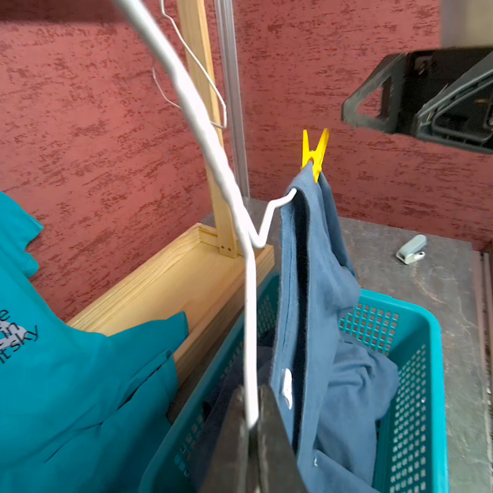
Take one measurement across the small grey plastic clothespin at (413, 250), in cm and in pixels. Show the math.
Real size ≈ 6.8 cm
Opposite edges: (401, 260), (426, 241)
Size in the image = √((426 - 401)² + (260 - 241)²) = 31 px
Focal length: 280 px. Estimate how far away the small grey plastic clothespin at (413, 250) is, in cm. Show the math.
Depth = focal length × real size / size in the image = 280 × 6.8 / 31 = 61.4 cm
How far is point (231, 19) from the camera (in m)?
0.74
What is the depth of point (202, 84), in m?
0.49
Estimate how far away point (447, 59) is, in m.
0.23
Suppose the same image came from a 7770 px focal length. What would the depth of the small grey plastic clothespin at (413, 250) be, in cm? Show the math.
Depth = focal length × real size / size in the image = 7770 × 6.8 / 31 = 1704.4 cm
